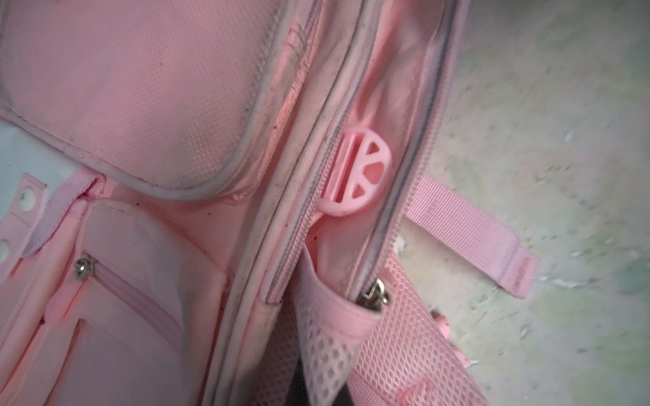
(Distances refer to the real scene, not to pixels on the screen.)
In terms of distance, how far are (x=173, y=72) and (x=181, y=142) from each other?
30 mm

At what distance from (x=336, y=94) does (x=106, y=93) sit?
0.399ft

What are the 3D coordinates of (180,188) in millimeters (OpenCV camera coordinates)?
(-57, -13, 95)

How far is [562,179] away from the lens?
0.477 ft

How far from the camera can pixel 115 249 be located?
0.12 meters

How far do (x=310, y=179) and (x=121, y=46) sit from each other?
0.393 ft

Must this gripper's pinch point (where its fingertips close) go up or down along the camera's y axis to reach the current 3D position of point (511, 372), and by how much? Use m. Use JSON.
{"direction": "down", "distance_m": 0.034}

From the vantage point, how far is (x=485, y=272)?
0.14 metres

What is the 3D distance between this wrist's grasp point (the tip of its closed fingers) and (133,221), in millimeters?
111

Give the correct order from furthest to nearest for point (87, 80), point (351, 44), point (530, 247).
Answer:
point (530, 247), point (87, 80), point (351, 44)

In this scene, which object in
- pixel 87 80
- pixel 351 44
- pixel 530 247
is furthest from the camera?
pixel 530 247

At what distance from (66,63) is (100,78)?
3.0 cm

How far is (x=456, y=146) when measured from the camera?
0.16 m

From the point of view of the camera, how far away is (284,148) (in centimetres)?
7.8

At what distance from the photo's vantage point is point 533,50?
15.8 cm

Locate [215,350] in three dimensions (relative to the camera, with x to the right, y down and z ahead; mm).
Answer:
(-36, 43, 82)

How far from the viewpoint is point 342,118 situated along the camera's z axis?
0.08 m

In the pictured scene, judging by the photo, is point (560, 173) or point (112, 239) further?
point (560, 173)

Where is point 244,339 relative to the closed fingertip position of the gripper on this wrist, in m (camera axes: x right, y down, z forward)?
(-0.024, -0.013, -0.015)

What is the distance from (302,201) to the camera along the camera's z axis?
7.7 cm

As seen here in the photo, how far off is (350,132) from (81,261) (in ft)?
0.53

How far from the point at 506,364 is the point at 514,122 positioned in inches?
5.74

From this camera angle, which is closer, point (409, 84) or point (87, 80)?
point (409, 84)

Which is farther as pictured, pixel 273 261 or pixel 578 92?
pixel 578 92

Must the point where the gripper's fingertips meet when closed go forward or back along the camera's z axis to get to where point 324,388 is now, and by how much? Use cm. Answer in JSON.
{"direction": "back", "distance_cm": 3.1}

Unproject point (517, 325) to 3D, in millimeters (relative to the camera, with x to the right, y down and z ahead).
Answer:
(124, 59, 140)

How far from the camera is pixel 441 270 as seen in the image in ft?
0.49
